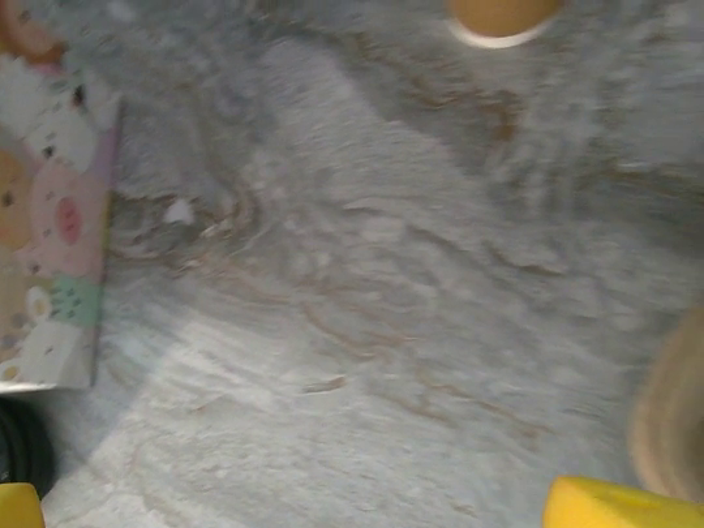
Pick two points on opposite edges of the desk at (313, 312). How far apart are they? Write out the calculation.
Real size ≈ 31.9 cm
Edge pixels: (104, 312), (679, 312)
Apparent size = 679 − 104 = 575 px
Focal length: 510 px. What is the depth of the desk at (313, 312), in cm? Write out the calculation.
Distance = focal length × real size / apparent size = 510 × 31.9 / 575 = 28.3 cm
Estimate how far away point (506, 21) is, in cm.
25.8
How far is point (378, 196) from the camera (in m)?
0.289
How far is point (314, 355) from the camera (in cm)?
28.5
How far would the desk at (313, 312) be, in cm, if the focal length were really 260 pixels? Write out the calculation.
Distance = focal length × real size / apparent size = 260 × 31.9 / 575 = 14.4 cm
